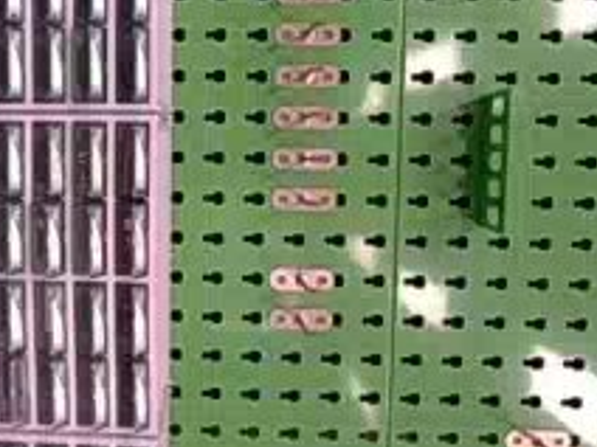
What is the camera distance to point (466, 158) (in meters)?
0.778

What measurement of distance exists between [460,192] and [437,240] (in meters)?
0.064

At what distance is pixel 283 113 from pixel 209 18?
0.481ft

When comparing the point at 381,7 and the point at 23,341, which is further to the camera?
the point at 381,7

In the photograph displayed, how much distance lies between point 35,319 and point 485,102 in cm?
56.9

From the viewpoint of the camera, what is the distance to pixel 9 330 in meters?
0.593

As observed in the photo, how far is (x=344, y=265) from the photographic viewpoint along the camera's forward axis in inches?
30.48

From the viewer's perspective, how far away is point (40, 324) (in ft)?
1.936

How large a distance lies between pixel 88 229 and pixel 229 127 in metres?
0.234

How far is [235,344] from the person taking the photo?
2.525 feet

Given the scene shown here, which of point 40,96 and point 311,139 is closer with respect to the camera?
point 40,96

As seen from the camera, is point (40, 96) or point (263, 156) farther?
point (263, 156)

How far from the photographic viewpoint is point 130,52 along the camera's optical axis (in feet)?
1.886

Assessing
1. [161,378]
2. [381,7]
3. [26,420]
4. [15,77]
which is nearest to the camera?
[15,77]

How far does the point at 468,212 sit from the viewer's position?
78.3 centimetres

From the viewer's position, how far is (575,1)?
77.0cm

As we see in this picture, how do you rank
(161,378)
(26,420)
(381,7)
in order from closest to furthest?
1. (26,420)
2. (161,378)
3. (381,7)

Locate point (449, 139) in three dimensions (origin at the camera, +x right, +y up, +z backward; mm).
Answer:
(177, 103, -771)

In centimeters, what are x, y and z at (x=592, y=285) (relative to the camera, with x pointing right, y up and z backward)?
(35.1, -7.4, -80.9)

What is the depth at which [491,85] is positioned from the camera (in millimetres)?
770

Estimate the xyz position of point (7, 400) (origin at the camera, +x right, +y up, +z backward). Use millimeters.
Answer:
(-305, -187, -601)

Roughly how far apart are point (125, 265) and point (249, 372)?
0.257 meters

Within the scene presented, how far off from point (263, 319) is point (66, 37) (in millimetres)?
412
